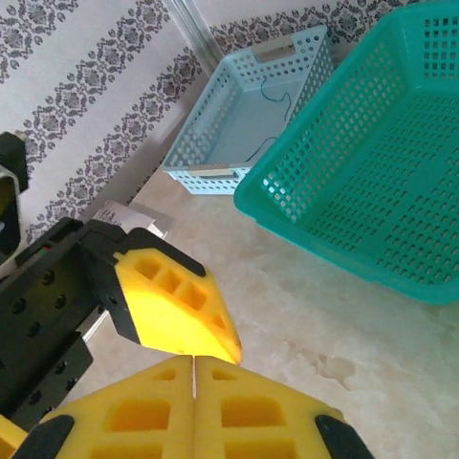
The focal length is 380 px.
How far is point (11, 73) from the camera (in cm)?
63.5
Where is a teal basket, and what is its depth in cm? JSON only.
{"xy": [377, 181], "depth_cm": 47.2}
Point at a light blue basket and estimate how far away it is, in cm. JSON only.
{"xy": [237, 117], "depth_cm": 72.5}
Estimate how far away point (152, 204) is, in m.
0.726
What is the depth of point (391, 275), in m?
0.295
